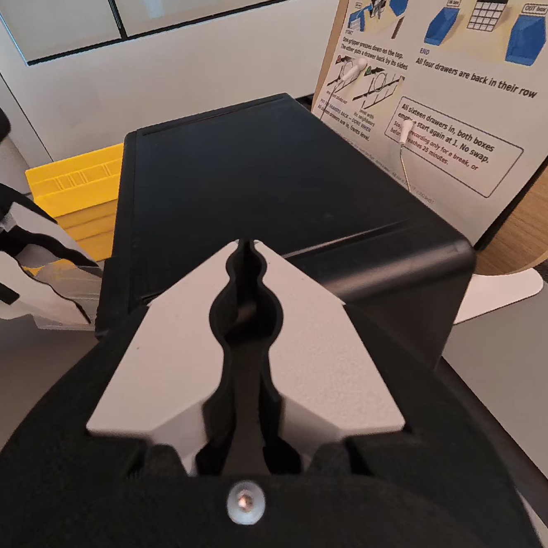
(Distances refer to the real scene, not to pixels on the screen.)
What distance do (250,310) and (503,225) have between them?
0.620 feet

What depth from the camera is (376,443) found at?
0.064 metres

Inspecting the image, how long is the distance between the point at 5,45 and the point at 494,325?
10.226 feet

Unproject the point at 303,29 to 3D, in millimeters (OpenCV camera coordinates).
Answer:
(222, -1967, 2675)

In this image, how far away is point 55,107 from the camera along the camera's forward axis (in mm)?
2389

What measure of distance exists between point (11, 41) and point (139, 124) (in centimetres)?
92.0

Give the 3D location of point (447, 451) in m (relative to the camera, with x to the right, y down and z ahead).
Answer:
(0.031, 0.032, 0.063)

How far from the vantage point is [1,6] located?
201.7 cm

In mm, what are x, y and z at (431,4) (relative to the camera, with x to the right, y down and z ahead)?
(121, -209, 266)

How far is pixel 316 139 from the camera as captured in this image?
234mm

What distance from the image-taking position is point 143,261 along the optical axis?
161 millimetres

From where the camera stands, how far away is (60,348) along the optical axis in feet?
1.322

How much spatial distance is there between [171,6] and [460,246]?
3.033 metres

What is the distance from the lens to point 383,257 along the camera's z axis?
0.475 feet

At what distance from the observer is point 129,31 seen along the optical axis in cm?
233.4

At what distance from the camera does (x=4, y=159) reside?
232.0 cm

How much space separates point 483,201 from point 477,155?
0.033 metres

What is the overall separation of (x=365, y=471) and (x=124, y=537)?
0.040m
